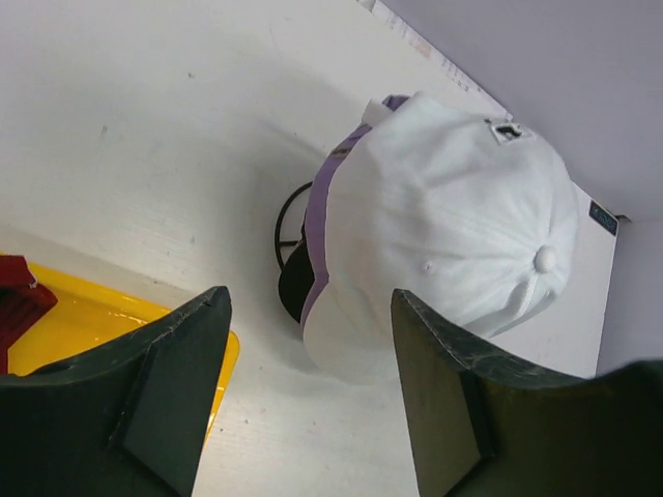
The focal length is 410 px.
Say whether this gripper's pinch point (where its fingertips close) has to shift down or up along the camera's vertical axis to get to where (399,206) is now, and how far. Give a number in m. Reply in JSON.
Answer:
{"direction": "up", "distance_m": 0.043}

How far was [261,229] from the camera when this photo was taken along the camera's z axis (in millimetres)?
432

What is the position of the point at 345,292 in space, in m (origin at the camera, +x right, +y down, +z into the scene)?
(0.015, 0.028, 0.287)

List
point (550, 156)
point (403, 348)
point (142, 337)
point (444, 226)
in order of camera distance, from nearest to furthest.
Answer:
point (142, 337) → point (403, 348) → point (444, 226) → point (550, 156)

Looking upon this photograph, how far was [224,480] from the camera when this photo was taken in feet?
1.326

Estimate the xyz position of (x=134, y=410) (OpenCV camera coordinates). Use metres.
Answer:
(-0.036, 0.030, 0.077)

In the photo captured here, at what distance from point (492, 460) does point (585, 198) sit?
868 millimetres

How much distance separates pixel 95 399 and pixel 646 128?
2.527 ft

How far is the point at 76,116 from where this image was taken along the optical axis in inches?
13.73

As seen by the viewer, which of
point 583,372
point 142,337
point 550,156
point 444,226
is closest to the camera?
point 142,337

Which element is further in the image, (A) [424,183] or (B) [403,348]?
(A) [424,183]

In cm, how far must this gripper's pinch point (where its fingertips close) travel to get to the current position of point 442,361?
7.3

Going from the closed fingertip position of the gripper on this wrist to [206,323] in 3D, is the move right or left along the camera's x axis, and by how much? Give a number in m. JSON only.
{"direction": "left", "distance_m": 0.030}

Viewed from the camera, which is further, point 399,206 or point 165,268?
point 165,268

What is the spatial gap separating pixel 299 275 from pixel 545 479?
31.2 centimetres

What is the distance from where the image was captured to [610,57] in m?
0.504

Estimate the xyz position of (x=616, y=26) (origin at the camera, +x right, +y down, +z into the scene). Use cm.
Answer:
(33.8, -26.1, 46.5)

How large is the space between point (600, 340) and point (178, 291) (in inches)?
31.04

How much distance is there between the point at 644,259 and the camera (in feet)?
2.673

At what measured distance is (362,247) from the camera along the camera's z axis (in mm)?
252

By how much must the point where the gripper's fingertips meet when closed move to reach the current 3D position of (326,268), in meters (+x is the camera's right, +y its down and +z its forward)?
(0.008, -0.005, 0.148)

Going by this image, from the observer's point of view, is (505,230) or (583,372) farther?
(583,372)

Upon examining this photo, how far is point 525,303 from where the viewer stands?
25.0 centimetres

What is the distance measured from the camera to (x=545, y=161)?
0.814ft

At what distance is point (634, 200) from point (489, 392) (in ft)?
3.069

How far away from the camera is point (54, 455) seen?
5.8cm

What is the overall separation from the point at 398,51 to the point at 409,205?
1.298 feet
